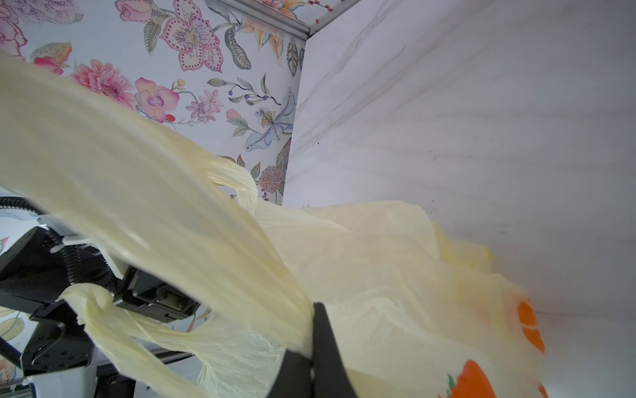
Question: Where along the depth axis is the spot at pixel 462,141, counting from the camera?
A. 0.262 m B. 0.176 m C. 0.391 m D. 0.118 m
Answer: A

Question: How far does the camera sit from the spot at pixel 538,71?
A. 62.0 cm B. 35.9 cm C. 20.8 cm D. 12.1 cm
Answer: C

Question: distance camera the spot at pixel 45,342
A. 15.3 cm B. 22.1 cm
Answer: B

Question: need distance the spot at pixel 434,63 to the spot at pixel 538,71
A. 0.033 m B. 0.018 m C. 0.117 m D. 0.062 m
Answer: C

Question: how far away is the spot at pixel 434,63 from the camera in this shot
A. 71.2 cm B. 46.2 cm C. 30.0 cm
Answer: C

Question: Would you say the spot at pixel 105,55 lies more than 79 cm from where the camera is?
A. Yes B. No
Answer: B

